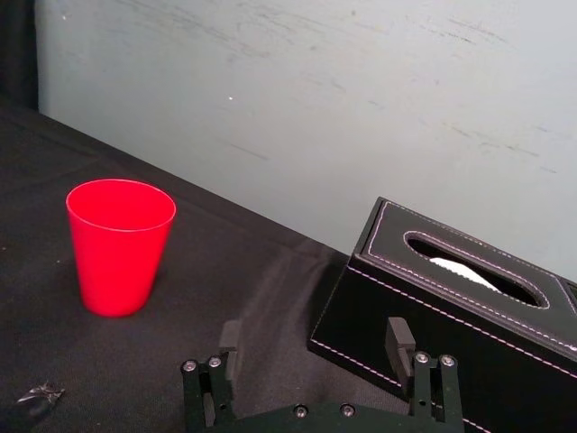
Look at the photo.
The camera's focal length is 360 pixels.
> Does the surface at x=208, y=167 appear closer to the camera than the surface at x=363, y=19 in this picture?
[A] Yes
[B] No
[B]
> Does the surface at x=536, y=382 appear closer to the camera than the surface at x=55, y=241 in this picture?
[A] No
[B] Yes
[B]
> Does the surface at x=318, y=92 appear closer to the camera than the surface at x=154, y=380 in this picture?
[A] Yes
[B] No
[B]
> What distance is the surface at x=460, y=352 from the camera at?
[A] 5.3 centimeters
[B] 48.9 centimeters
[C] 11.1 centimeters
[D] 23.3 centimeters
[D]
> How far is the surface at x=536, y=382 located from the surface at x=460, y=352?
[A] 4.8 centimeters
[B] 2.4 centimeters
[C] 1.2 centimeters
[A]
